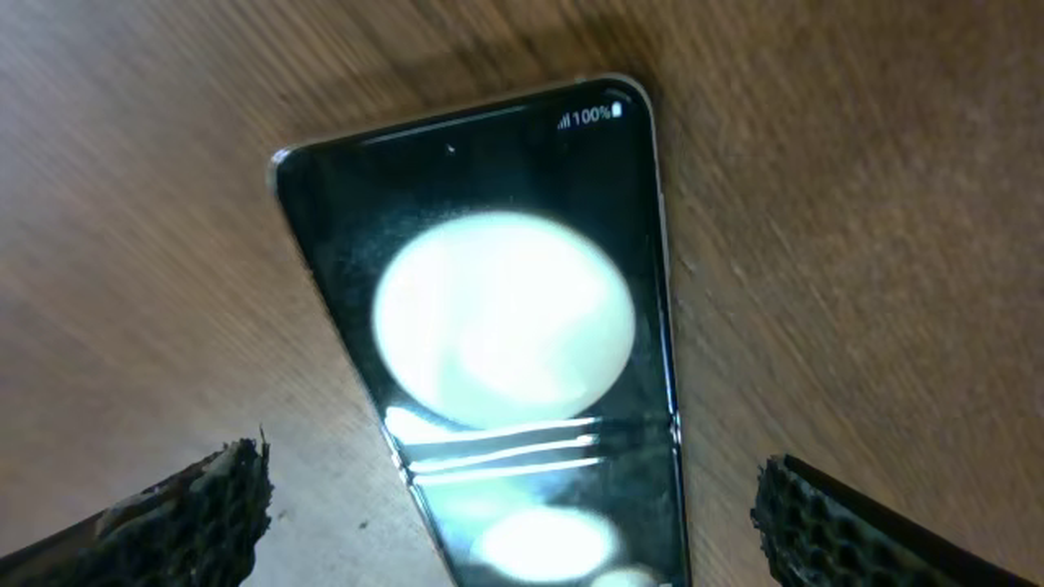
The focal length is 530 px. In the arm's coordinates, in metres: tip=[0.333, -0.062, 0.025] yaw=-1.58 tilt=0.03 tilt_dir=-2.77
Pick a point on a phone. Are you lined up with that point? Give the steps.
Phone: at (473, 212)
Where the gripper would land: (518, 379)
Error right in the picture: about -0.009 m
Error up in the picture: about 0.040 m
Picture right, in the arm's axes = (cos(yaw), sin(yaw)) = (cos(-1.58), sin(-1.58)) = (-0.009, -1.000)
Picture up, in the arm's axes = (-sin(yaw), cos(yaw)) = (1.000, -0.009)
Move = error right * picture right + error up * picture up = -0.009 * (-0.009, -1.000) + 0.040 * (1.000, -0.009) = (0.040, 0.009) m
Target = tip + move = (0.333, -0.062) + (0.040, 0.009) = (0.373, -0.053) m
Length of the move = sqrt(0.040^2 + 0.009^2) = 0.041 m
Lined up (within 0.02 m)? 0.041 >= 0.02, so no
